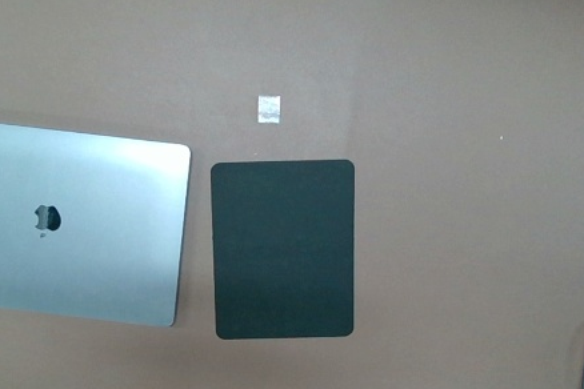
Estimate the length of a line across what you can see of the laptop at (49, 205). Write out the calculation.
Physical size: about 20.9 cm
Edge pixels: (37, 311), (58, 131)
Size in the image = sqrt((58 - 37)^2 + (311 - 131)^2) = 181 px
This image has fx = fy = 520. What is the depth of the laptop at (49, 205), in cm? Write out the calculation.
Depth = focal length * physical size / size in the image = 520 * 20.9 / 181 = 60.0 cm
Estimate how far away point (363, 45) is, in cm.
57.0
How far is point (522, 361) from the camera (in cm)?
62.1
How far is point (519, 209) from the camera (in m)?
0.59
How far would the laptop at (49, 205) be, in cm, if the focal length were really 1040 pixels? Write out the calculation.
Depth = focal length * physical size / size in the image = 1040 * 20.9 / 181 = 120.1 cm
